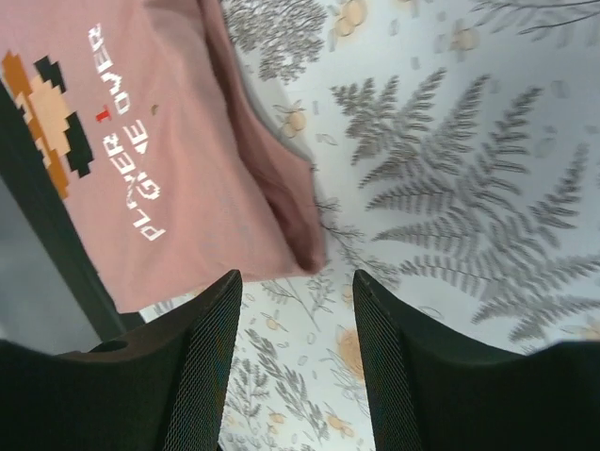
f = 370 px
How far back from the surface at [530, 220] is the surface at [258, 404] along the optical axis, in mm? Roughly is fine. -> Around 160 millimeters.
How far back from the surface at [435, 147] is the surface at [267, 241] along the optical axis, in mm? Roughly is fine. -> Around 35 millimeters.
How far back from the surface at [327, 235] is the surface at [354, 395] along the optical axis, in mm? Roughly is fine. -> Around 35 millimeters.
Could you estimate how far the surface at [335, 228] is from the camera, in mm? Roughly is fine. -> Around 216 millimeters.
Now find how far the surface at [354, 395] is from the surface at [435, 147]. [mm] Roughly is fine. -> Around 178 millimeters.
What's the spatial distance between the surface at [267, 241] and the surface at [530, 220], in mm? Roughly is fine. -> Around 129 millimeters.
